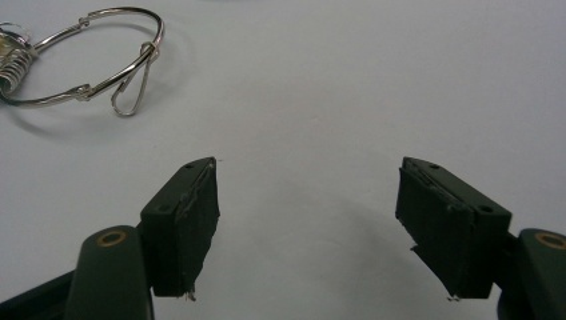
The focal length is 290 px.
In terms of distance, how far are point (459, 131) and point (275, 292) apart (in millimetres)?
117

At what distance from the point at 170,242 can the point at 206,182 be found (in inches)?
0.87

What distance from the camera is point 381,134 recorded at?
0.143 m

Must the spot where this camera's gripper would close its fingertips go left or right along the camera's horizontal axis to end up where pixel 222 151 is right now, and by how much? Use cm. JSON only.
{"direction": "left", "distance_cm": 3.8}

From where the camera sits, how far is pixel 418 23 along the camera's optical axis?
0.184 meters

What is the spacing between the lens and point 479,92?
0.156m

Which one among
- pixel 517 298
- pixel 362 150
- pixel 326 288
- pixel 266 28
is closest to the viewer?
pixel 517 298

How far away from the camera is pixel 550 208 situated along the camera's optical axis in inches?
4.88

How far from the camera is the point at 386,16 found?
18.7 centimetres

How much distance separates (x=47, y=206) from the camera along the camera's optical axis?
126 millimetres

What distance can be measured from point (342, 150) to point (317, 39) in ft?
0.259

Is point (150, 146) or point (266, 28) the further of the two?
point (266, 28)

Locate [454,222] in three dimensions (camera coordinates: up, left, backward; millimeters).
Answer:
(-15, -42, -70)

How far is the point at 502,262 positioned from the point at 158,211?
0.260 ft

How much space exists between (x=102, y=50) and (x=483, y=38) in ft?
0.764

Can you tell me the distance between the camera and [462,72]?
0.534ft

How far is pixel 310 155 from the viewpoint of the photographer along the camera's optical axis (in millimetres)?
137

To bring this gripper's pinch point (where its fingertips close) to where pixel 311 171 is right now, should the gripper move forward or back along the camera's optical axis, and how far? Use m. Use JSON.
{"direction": "forward", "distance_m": 0.021}

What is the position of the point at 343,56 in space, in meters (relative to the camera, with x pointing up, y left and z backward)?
(0.060, -0.036, -0.169)

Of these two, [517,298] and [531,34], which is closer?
[517,298]

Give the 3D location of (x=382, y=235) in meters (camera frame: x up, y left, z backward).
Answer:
(-0.031, -0.041, -0.119)

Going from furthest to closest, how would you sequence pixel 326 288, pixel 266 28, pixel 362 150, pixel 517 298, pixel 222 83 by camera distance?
pixel 266 28, pixel 222 83, pixel 362 150, pixel 326 288, pixel 517 298

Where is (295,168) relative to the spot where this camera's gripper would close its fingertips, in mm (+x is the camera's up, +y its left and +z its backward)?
(2, 3, -22)

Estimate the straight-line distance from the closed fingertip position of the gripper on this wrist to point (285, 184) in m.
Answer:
0.020

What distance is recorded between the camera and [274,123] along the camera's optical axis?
146 millimetres

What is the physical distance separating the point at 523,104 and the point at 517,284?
13.1cm

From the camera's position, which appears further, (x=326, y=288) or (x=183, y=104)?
(x=183, y=104)
